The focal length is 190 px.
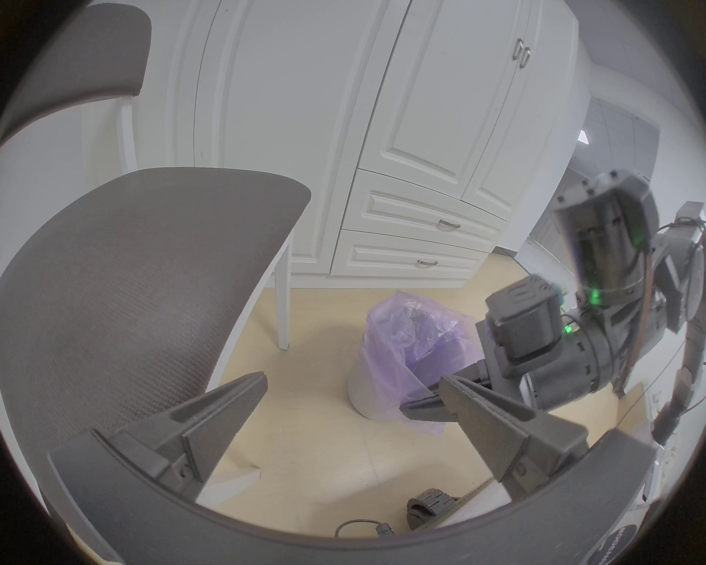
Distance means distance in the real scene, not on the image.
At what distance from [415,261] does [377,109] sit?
1.808 ft

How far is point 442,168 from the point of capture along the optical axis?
1.621ft

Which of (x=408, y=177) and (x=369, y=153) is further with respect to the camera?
(x=408, y=177)

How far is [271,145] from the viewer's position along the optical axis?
358mm

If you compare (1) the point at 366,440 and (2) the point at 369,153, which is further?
(2) the point at 369,153

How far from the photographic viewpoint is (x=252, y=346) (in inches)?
19.31

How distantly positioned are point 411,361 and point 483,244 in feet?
2.350

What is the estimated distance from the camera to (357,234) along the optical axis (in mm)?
592

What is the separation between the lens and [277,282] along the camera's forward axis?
1.149 feet

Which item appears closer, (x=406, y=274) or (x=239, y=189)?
(x=239, y=189)

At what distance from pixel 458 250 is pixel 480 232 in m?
0.129

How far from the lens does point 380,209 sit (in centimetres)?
54.8

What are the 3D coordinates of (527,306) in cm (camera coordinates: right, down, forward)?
(8.8, 1.1, 7.5)

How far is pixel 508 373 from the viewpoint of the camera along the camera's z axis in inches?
3.47

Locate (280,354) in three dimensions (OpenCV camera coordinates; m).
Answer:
(-0.202, 0.199, 0.499)

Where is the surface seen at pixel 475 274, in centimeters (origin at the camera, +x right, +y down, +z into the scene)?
(89.0, -6.2, 123.0)

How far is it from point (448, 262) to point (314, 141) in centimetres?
72.0

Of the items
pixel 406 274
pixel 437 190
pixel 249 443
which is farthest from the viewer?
pixel 406 274

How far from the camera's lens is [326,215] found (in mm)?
522

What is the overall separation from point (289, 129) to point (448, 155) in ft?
1.467

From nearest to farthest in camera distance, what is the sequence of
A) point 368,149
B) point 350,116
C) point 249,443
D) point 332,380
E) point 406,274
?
1. point 249,443
2. point 350,116
3. point 368,149
4. point 332,380
5. point 406,274

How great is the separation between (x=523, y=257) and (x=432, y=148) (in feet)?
8.430

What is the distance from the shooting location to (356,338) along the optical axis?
612 mm
